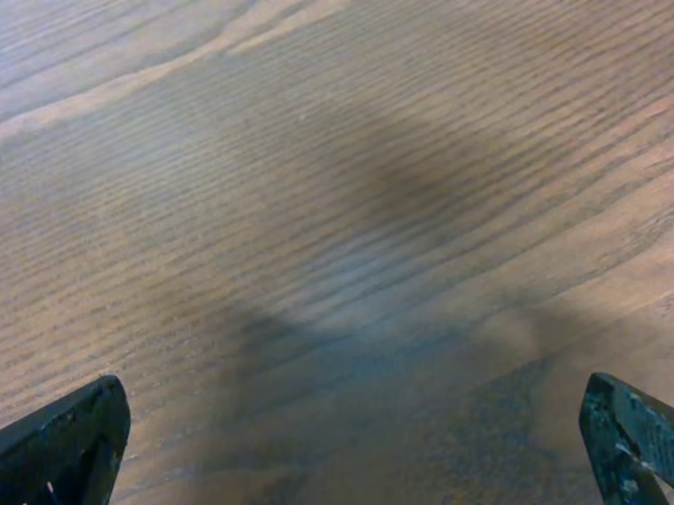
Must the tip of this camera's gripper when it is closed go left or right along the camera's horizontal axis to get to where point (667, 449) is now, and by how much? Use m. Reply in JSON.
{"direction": "right", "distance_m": 0.050}

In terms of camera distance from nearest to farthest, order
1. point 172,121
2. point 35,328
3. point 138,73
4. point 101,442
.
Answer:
point 101,442 → point 35,328 → point 172,121 → point 138,73

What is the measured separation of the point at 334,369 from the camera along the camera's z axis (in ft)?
0.46

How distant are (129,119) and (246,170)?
0.07m

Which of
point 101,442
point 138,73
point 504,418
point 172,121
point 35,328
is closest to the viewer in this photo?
point 101,442

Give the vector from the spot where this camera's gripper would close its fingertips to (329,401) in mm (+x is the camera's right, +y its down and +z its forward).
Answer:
(-4, 10, 42)

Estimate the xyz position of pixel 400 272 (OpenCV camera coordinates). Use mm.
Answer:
(21, 7, 152)

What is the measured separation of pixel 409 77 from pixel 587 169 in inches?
3.16

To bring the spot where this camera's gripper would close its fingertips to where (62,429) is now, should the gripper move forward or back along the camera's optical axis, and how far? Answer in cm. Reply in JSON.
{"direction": "back", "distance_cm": 1.9}

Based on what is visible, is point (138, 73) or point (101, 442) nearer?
point (101, 442)

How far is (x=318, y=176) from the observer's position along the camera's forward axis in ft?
0.58

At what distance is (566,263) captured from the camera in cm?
14.3

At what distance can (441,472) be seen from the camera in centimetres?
12.3

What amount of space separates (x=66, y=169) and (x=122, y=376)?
0.341 feet

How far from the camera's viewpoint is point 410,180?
0.17 meters

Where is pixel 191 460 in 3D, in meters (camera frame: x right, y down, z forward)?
(-0.043, 0.062, 0.136)

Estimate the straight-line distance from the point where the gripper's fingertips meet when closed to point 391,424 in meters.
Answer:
0.04

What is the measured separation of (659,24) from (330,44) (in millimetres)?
138

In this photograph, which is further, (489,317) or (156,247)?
(156,247)

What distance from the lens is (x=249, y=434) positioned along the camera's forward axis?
0.448 ft

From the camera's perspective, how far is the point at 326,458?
0.13 meters

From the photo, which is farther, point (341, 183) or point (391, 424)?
point (341, 183)

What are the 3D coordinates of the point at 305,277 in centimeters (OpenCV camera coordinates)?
(-1.1, 0.8, 15.7)

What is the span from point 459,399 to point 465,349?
0.01 meters

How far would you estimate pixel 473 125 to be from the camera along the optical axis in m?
0.17

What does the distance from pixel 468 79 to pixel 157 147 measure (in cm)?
13.4

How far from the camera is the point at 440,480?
0.12 meters
